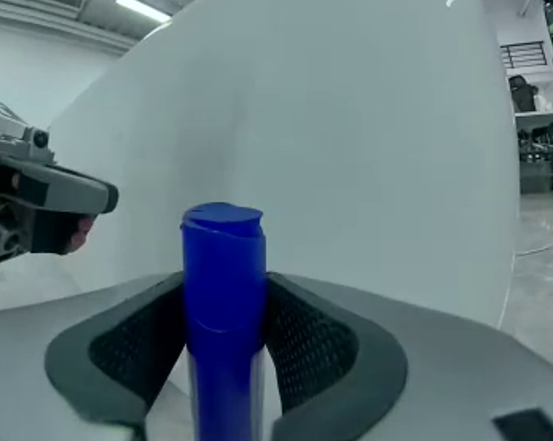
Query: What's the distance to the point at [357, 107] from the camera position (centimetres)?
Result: The estimated depth of the point at [357, 107] from the camera is 18.4 centimeters.
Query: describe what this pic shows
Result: A close-up from a gripper camera of a blue cylinder held between two dark fingers, with a big white surface behind it and part of another robotic device on the left.
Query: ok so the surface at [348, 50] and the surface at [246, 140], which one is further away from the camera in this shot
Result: Of the surface at [348, 50] and the surface at [246, 140], the one farther from the camera is the surface at [246, 140].
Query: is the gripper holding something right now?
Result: Yes, it has a blue cylindrical object between its fingers.
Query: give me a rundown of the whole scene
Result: A gripper with dark, textured fingers holds an upright blue cylinder in front of a large, smooth white surface. Part of another robotic device shows at the left edge. Shelves with dark items are in the background on the right, and there's a ceiling light at the top left.
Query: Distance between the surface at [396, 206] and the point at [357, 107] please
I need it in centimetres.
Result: Measured point to point, the surface at [396, 206] and the point at [357, 107] are 8.6 centimeters apart.
